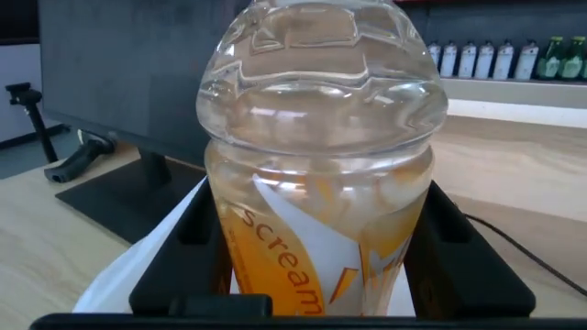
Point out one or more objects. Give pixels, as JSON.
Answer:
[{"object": "bottle", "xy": [320, 183]}]

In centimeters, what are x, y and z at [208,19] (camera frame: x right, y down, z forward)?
(-7.4, -13.1, 26.5)

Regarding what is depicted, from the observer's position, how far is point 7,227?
418mm

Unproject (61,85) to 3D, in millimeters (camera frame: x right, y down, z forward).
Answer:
(-374, -131, 479)

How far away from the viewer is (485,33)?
1.51m

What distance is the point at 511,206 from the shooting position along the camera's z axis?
0.41 meters

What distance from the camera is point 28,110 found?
2.641ft

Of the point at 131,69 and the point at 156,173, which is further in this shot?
the point at 156,173

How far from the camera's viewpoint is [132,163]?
558 mm

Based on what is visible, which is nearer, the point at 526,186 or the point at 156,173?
the point at 526,186

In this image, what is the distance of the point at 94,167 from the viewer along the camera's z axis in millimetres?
581

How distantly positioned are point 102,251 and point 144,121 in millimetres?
173

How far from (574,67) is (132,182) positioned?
177.1 cm

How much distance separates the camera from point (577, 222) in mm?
377

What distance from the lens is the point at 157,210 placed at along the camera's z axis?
42.3cm

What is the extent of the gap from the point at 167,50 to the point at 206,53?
0.06 meters

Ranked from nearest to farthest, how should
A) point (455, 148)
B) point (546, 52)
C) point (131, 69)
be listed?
point (131, 69)
point (455, 148)
point (546, 52)

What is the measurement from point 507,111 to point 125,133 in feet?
1.44
